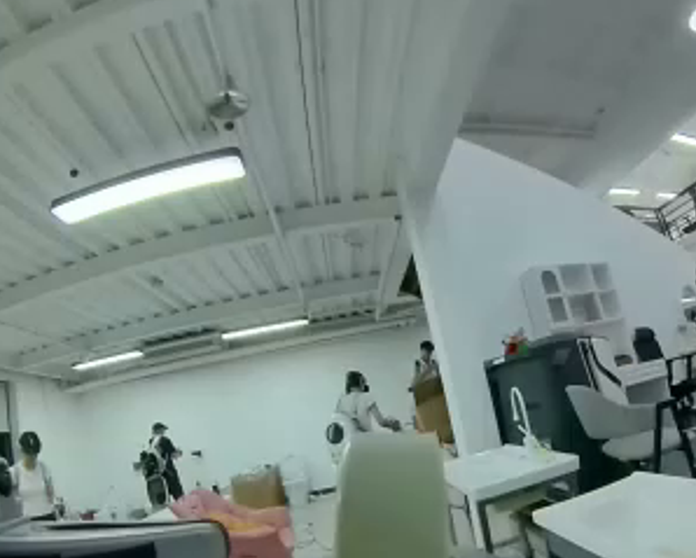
<question>What is the distance between the camera and the spot at pixel x=374, y=360 in m? Leave out the unit.</question>
<answer>5.36</answer>
<question>What's the distance from my viewpoint to the spot at pixel x=636, y=395 in m? Leave out the unit.</question>
<answer>2.39</answer>
<question>Between the spot at pixel x=276, y=220 and the spot at pixel x=636, y=395, what's the distance in m? Leave out the unit.</question>
<answer>3.42</answer>
<question>The spot at pixel x=451, y=311 is how far from the camera in m? Leave out the unit.</question>
<answer>2.28</answer>
<question>I want to know how far the spot at pixel x=606, y=314 is from the camera. I need it in m. Leave out the unit.</question>
<answer>3.04</answer>
